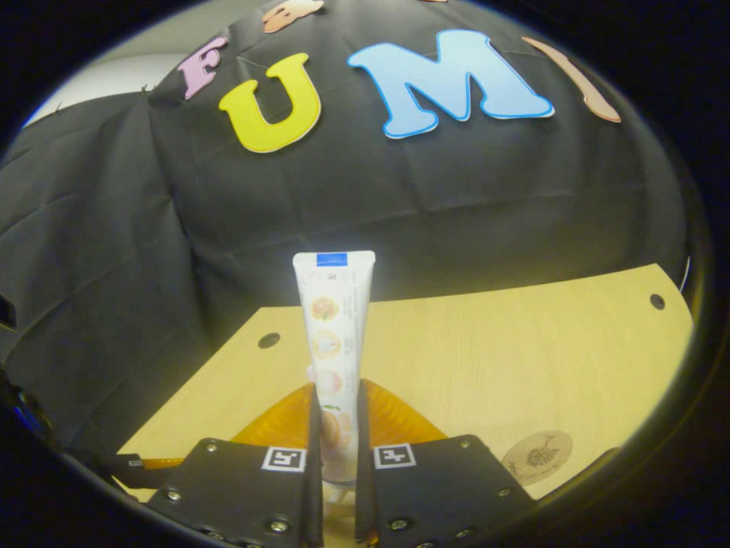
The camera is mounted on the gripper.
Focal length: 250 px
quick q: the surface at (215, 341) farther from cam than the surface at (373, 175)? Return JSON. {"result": true}
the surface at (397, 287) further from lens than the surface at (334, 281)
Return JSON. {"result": true}
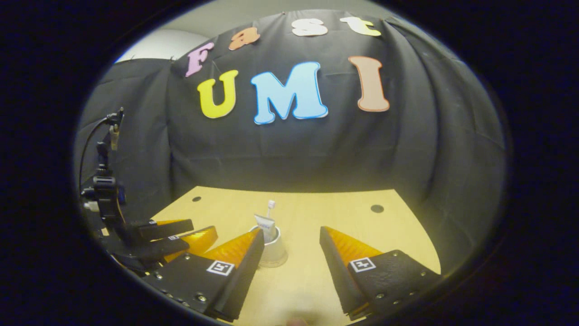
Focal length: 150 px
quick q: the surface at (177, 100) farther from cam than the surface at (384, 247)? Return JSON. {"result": true}
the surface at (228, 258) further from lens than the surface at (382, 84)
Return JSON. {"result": false}
